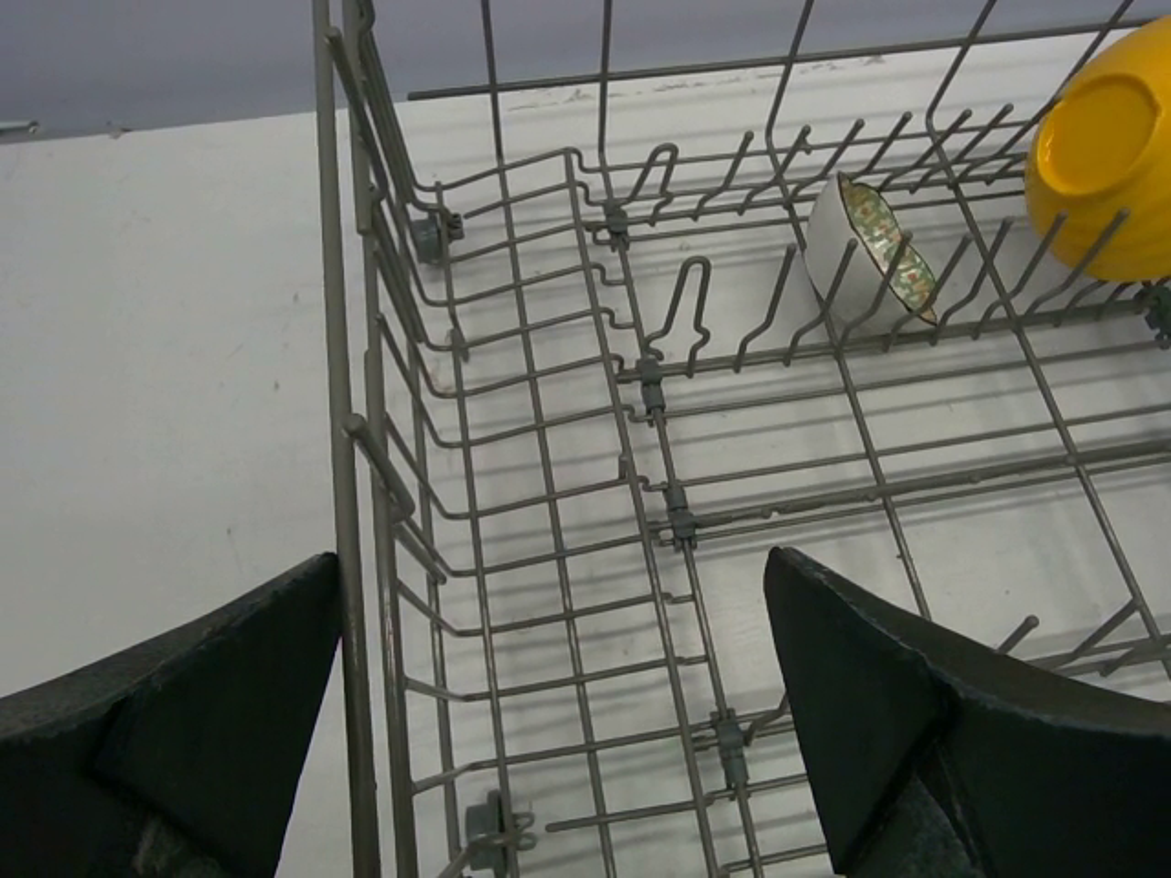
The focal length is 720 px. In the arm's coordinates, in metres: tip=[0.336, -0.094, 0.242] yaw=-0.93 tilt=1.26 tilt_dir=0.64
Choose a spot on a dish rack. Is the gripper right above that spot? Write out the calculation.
Dish rack: pixel (615, 397)
Where the gripper would land: (574, 674)
Offset right in the picture ~ 0.021 m
Offset up in the picture ~ 0.139 m
Picture right, in the arm's axes = (cos(yaw), sin(yaw)) = (cos(-0.93), sin(-0.93)) = (0.598, -0.802)
Picture up, in the arm's axes = (-sin(yaw), cos(yaw)) = (0.802, 0.598)
Move = offset right * picture right + offset up * picture up = 0.021 * (0.598, -0.802) + 0.139 * (0.802, 0.598) = (0.124, 0.066) m
New position = tip + move = (0.336, -0.094) + (0.124, 0.066) = (0.460, -0.028) m
Distance to move = sqrt(0.124**2 + 0.066**2) = 0.140 m
Lined up (within 0.02 m)? 0.140 >= 0.02, so no
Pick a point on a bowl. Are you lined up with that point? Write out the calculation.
Bowl: pixel (844, 205)
Where the gripper would land: (574, 674)
Offset right in the picture ~ 0.138 m
Offset up in the picture ~ 0.222 m
Picture right, in the arm's axes = (cos(yaw), sin(yaw)) = (cos(-0.93), sin(-0.93)) = (0.598, -0.802)
Picture up, in the arm's axes = (-sin(yaw), cos(yaw)) = (0.802, 0.598)
Move = offset right * picture right + offset up * picture up = 0.138 * (0.598, -0.802) + 0.222 * (0.802, 0.598) = (0.261, 0.022) m
New position = tip + move = (0.336, -0.094) + (0.261, 0.022) = (0.597, -0.072) m
Distance to move = sqrt(0.261**2 + 0.022**2) = 0.262 m
Lined up (within 0.02 m)? 0.262 >= 0.02, so no
